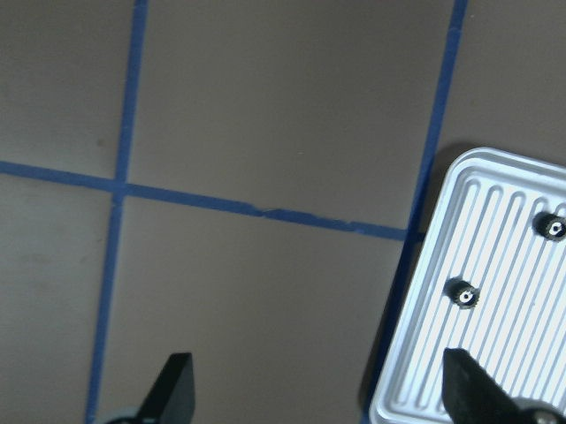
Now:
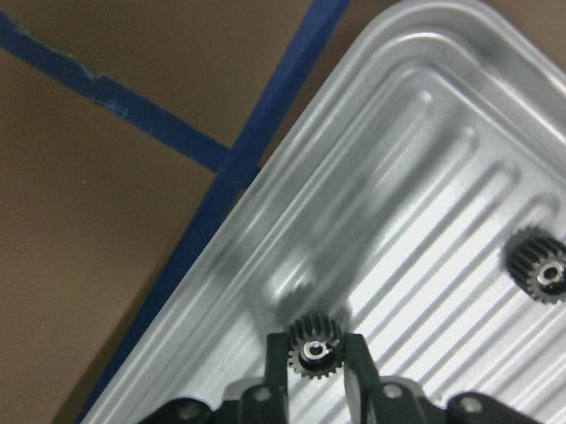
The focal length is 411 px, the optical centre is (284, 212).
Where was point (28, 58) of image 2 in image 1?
[322, 225]
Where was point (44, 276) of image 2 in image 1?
[345, 311]
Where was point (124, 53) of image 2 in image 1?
[356, 210]
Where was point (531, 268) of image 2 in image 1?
[546, 229]
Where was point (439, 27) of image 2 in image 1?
[470, 157]
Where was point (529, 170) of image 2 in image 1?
[527, 191]
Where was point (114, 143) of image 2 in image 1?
[361, 244]
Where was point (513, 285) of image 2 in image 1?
[543, 239]
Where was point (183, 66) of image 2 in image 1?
[379, 206]
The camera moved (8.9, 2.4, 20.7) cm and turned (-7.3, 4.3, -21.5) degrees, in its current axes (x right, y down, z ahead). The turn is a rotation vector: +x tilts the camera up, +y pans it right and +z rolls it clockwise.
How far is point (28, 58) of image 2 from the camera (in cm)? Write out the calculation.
Match in image 1: (322, 225)
Lens distortion: small
With the camera's turn undone = (322, 225) rotated by (7.3, -4.3, 21.5) degrees = (294, 181)
Disparity in x = 294 - 28 = 266 px
Pixels from centre = 294 - 284 = 10 px
Depth = (focal length * move right - pixels from centre * move ahead) / disparity = (411 * 8.9 - 10 * 20.7) / 266 = (3657.9 - 207) / 266 = 3450.9 / 266 = 13.0 cm
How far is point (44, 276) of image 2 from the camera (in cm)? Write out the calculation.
Match in image 1: (345, 311)
Lens distortion: small
With the camera's turn undone = (345, 311) rotated by (7.3, -4.3, 21.5) degrees = (284, 267)
Disparity in x = 284 - 44 = 240 px
Pixels from centre = 284 - 284 = 0 px
Depth = (focal length * move right - pixels from centre * move ahead) / disparity = (411 * 8.9 - 0 * 20.7) / 240 = (3657.9 - 0) / 240 = 3657.9 / 240 = 15.2 cm
